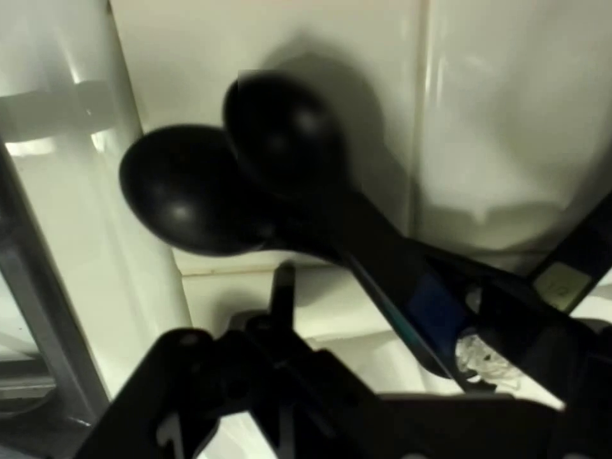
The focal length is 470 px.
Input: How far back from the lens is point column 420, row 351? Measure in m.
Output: Roughly 0.134 m.
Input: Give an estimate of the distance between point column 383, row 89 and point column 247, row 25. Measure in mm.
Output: About 41 mm, straight-line.
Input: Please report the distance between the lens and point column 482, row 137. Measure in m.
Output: Its depth is about 0.140 m.
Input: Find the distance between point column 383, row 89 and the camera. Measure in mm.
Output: 132 mm or so.
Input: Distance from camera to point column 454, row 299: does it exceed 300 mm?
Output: No.
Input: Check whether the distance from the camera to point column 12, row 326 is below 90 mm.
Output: No.
